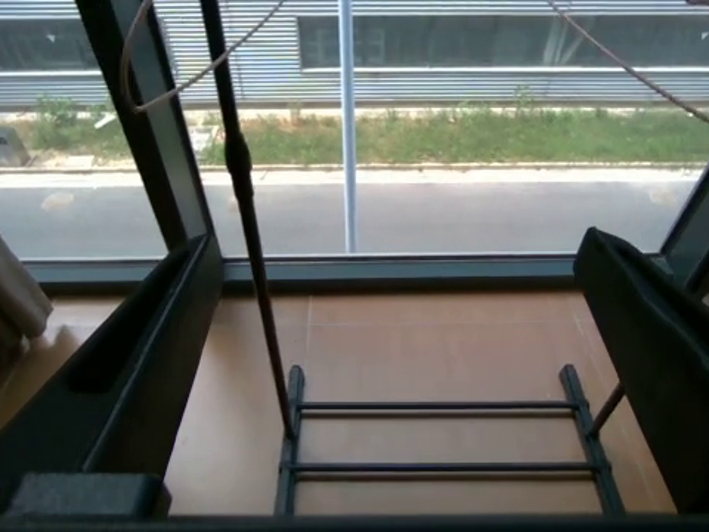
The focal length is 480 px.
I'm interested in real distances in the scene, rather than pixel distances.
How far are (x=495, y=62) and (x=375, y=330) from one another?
82.4cm

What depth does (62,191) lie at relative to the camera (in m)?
1.522

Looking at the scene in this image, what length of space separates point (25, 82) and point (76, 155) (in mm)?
239

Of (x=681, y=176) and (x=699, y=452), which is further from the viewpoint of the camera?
(x=681, y=176)

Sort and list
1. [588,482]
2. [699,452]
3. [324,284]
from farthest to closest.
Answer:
[324,284] → [588,482] → [699,452]

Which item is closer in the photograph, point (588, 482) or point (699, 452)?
point (699, 452)

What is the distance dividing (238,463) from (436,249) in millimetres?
924

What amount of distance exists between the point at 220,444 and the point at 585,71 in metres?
1.389

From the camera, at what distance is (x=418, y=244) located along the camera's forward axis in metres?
1.657

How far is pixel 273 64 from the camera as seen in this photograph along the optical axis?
1245 millimetres

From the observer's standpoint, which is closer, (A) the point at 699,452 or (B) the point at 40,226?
(A) the point at 699,452

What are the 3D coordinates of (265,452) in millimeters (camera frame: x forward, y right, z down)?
(1208, -222, 467)

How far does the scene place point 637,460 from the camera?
1153 millimetres

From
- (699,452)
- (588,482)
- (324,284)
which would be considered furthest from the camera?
(324,284)

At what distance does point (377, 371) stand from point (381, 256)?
0.438 m

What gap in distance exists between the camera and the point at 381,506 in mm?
1105

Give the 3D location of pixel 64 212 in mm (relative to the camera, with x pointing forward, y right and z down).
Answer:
(1580, -939, -175)

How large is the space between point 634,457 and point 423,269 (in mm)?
784

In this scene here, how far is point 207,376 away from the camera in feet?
4.497

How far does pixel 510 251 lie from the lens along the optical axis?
66.27 inches

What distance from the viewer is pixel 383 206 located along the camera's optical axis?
1.544m

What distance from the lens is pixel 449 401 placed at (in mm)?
1278

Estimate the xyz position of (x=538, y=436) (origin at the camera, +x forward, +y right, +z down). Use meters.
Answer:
(1.204, 0.466, 0.432)
